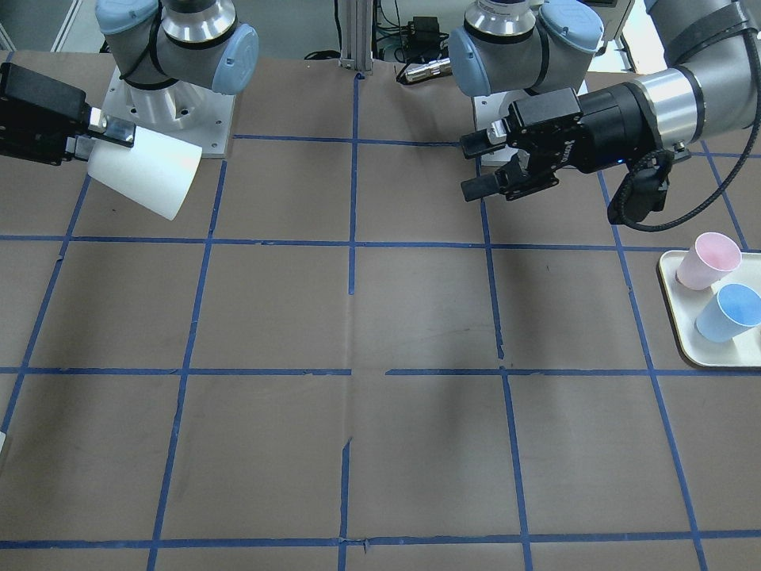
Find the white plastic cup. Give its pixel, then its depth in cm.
(158, 171), 51.1 cm
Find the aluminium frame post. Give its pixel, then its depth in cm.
(357, 54), 116.2 cm
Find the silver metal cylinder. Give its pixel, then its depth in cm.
(435, 68), 117.6 cm
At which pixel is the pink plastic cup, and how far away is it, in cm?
(711, 256), 93.9 cm
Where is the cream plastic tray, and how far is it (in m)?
(749, 319), 0.870 m
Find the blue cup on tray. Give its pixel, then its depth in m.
(736, 309), 0.894 m
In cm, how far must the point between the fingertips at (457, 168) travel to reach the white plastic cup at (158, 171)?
28.2
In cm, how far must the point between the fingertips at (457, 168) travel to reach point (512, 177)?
6.5
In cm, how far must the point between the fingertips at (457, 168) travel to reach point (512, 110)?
8.8
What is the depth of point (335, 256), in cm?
95.4
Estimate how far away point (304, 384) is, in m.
0.838
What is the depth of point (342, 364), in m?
0.858
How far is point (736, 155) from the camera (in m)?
1.126
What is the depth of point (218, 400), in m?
0.826
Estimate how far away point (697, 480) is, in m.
0.795
